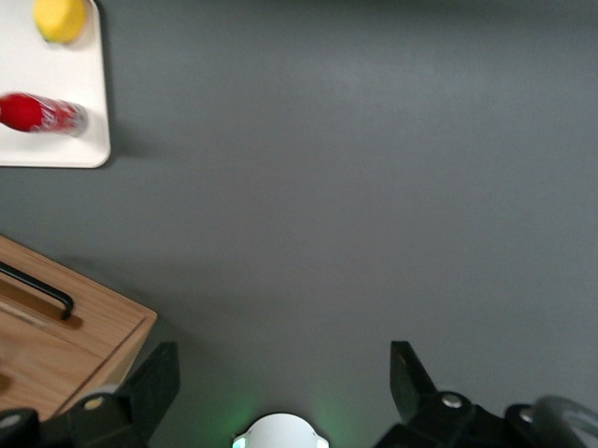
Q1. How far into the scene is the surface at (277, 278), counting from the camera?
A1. 25.0 in.

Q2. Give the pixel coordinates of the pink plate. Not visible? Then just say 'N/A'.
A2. N/A

